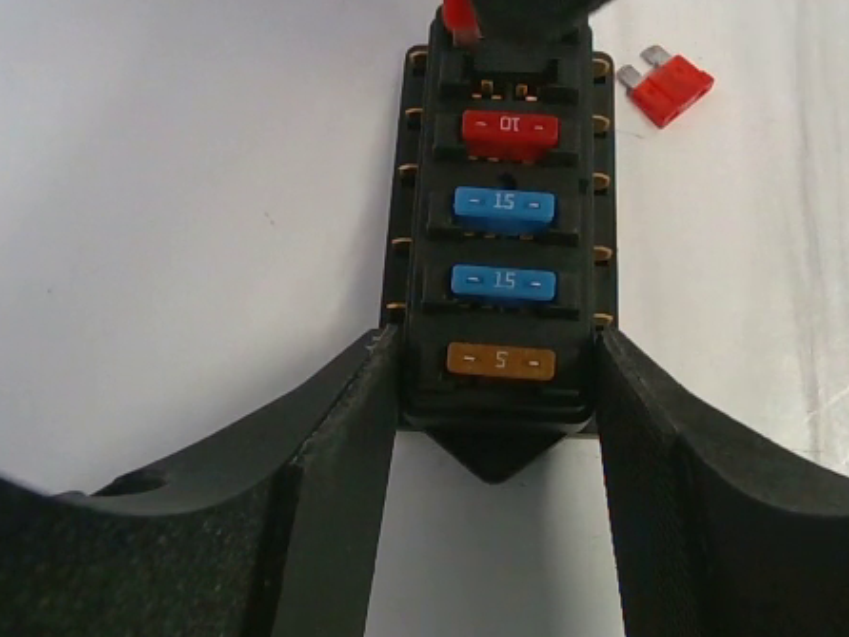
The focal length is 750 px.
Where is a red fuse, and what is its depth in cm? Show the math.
Location: (493, 134)
Edges: (461, 133), (558, 139)
Size in the image = √((558 − 461)² + (139 − 133)²) = 97 px
True size ≈ 2.0 cm
Distance from the camera = focal length × true size ÷ size in the image = 750 × 2.0 ÷ 97 = 15.5 cm
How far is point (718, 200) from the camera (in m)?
0.18
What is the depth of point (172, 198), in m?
0.18
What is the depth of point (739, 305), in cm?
17.4
